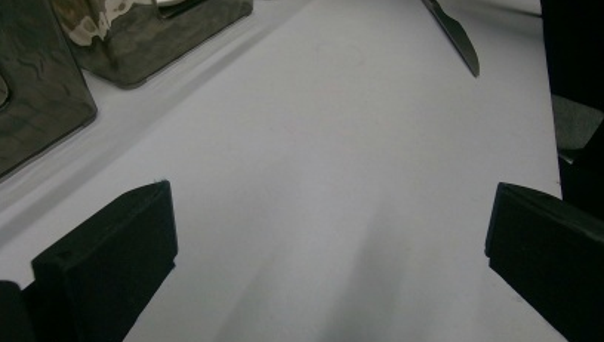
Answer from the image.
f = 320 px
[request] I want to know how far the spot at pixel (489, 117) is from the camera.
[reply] 23.2 cm.
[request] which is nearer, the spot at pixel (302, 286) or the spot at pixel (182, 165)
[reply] The spot at pixel (302, 286).
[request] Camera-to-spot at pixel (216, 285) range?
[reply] 13.4 cm.
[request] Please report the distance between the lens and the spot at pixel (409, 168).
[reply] 19.0 cm.
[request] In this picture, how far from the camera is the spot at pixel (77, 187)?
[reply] 15.5 cm.
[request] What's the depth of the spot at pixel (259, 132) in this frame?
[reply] 19.4 cm.
